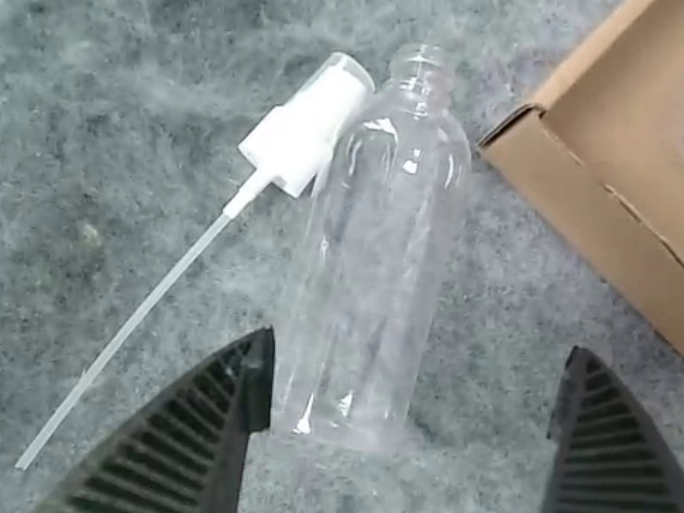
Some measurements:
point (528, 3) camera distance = 0.206 metres
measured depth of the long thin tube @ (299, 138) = 0.191 metres
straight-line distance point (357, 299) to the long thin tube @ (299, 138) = 0.053 metres
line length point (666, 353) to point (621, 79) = 0.088 metres
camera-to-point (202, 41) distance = 0.203 metres
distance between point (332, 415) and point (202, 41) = 0.125 metres
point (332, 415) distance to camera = 0.198 metres
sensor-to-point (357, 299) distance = 0.200 metres
